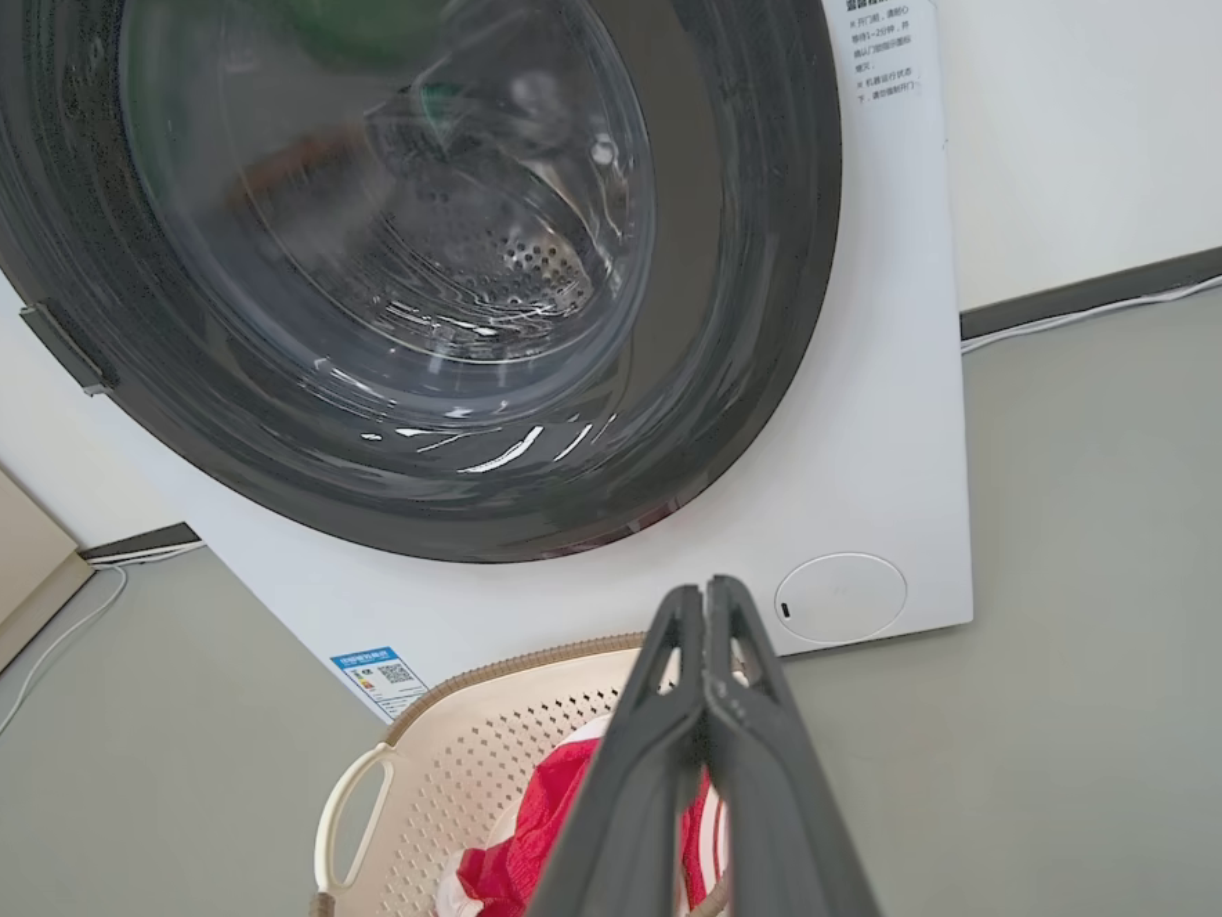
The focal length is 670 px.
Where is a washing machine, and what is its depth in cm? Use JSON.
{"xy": [477, 255], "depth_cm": 43.7}
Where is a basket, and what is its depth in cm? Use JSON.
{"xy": [470, 739], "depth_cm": 54.6}
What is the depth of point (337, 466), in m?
0.466
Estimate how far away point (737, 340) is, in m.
0.388
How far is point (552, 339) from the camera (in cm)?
44.7
